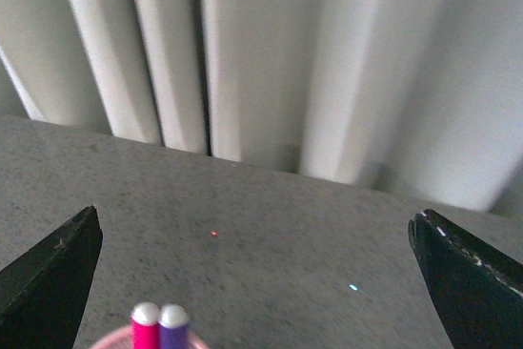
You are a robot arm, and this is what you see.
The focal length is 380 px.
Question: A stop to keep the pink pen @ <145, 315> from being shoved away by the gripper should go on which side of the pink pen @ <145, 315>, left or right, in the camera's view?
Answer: Left.

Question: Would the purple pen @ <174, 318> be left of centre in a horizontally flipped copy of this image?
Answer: No.

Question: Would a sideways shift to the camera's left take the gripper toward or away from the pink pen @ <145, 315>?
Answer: Toward.

